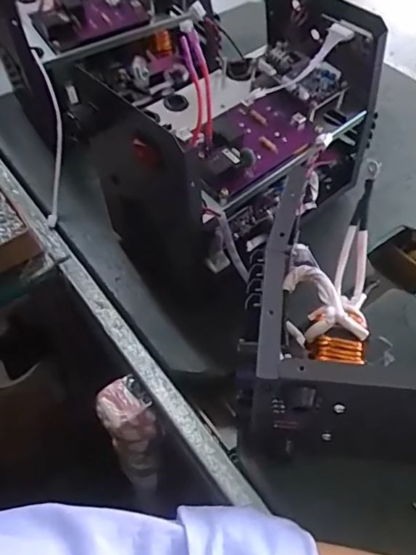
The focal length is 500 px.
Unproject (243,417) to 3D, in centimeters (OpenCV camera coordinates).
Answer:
(3.1, 12.0, 43.0)

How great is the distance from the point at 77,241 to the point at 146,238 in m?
0.13

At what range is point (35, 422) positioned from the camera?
1.02 metres

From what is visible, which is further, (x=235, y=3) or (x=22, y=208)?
(x=235, y=3)

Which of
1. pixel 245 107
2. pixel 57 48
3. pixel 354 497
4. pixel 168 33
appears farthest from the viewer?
pixel 168 33

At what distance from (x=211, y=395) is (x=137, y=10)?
1.552 ft

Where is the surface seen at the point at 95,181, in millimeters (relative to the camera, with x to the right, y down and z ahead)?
(-145, -124, 646)

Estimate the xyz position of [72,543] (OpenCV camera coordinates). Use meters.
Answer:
(-0.073, 0.145, 0.278)

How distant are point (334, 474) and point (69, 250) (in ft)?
1.25

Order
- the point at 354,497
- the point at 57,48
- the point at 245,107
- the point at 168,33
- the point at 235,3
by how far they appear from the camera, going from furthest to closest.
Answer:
the point at 235,3 → the point at 168,33 → the point at 57,48 → the point at 245,107 → the point at 354,497

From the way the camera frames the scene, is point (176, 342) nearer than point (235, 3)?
Yes

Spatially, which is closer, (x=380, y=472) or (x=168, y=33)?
(x=380, y=472)

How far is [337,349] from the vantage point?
37.1cm

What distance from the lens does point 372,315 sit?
0.52m

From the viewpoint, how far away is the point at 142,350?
513mm

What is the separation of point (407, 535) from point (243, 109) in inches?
16.07

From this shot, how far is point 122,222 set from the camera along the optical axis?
0.54m

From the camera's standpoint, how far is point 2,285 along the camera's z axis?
1.874ft

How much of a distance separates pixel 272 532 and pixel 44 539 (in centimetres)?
12.9

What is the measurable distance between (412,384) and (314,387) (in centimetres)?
6.3

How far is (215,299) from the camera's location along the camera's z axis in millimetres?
554

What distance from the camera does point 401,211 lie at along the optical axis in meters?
0.61

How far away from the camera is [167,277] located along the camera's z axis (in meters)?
0.55
